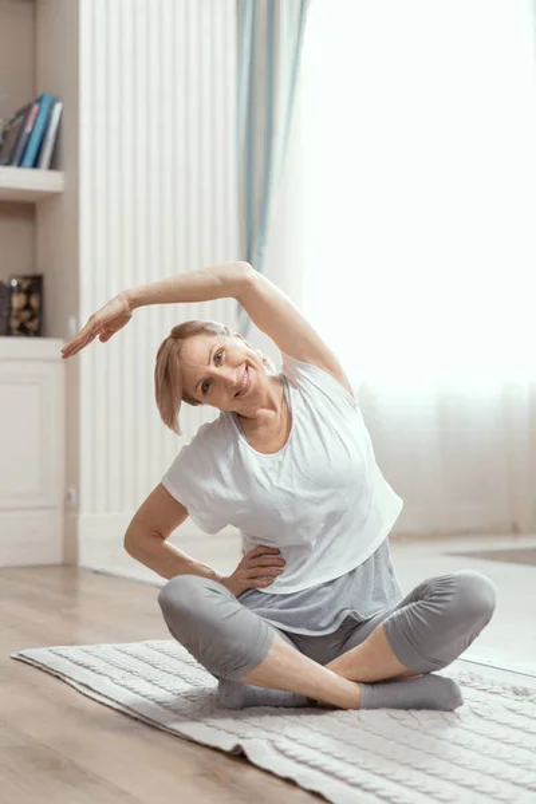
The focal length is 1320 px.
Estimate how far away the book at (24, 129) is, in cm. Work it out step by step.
Endpoints: (35, 100), (14, 166)
Physical size ~ 22.8 cm
Size in pixels = sqrt((35 - 14)**2 + (166 - 100)**2) = 69 px
Distance from the camera = focal length * physical size / size in pixels = 1320 * 22.8 / 69 = 436.2 cm
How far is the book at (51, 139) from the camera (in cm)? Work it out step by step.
Endpoints: (58, 100), (42, 170)
Physical size ~ 23.5 cm
Size in pixels = sqrt((58 - 42)**2 + (170 - 100)**2) = 72 px
Distance from the camera = focal length * physical size / size in pixels = 1320 * 23.5 / 72 = 430.8 cm
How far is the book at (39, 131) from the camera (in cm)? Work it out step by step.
Endpoints: (48, 94), (25, 167)
Physical size ~ 25.4 cm
Size in pixels = sqrt((48 - 25)**2 + (167 - 94)**2) = 77 px
Distance from the camera = focal length * physical size / size in pixels = 1320 * 25.4 / 77 = 435.4 cm
